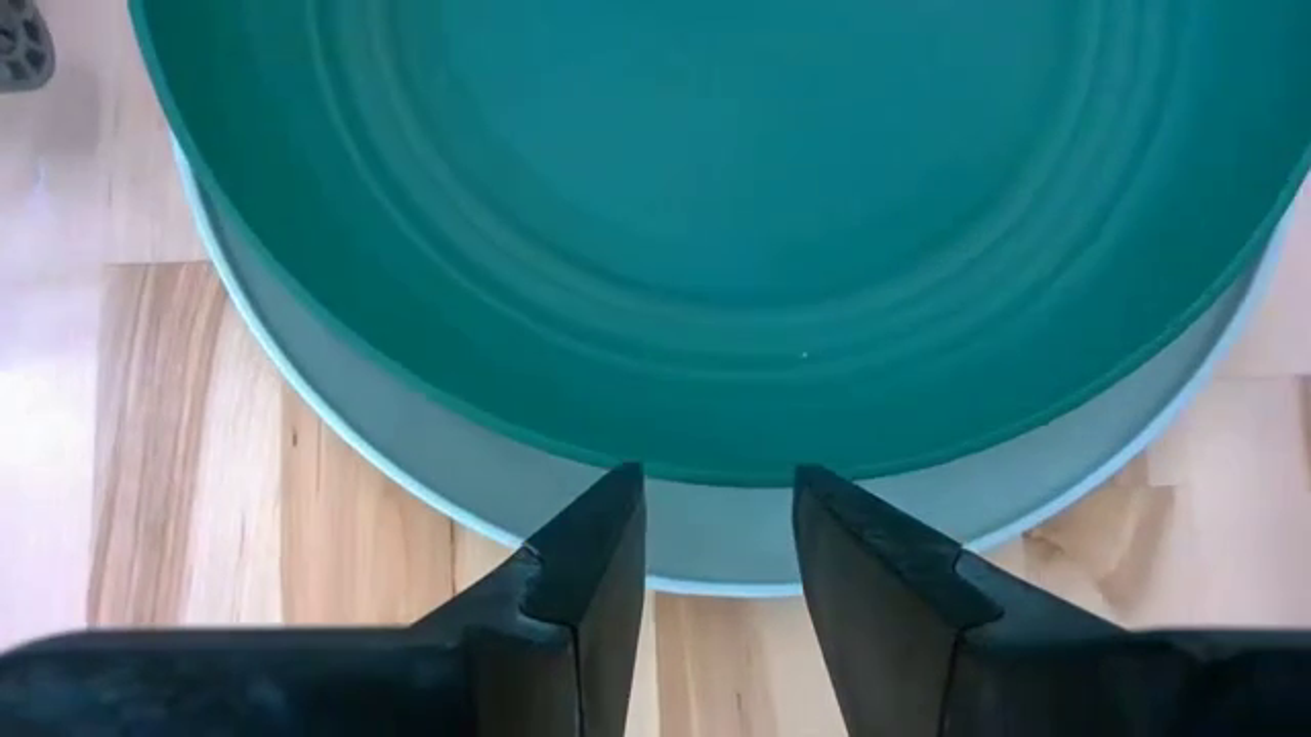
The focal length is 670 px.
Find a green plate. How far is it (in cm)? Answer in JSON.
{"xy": [734, 236], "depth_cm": 16.2}
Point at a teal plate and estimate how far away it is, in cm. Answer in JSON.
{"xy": [488, 480], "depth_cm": 14.8}
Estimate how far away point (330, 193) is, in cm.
14.7
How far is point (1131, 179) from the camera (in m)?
0.160
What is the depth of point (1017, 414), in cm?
13.8
